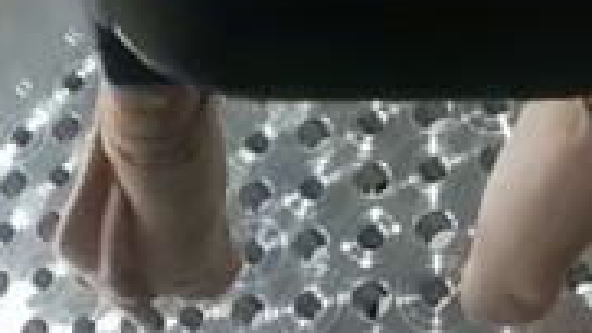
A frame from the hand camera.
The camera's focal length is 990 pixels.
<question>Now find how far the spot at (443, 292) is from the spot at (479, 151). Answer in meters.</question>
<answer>0.031 m</answer>
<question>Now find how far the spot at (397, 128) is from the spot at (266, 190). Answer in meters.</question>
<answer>0.033 m</answer>
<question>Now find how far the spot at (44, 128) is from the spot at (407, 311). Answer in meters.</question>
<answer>0.117 m</answer>
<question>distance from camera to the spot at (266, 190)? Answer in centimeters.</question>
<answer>22.9 cm</answer>
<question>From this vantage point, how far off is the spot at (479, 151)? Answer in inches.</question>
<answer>8.3 in</answer>
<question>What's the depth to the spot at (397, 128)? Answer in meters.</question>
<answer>0.222 m</answer>
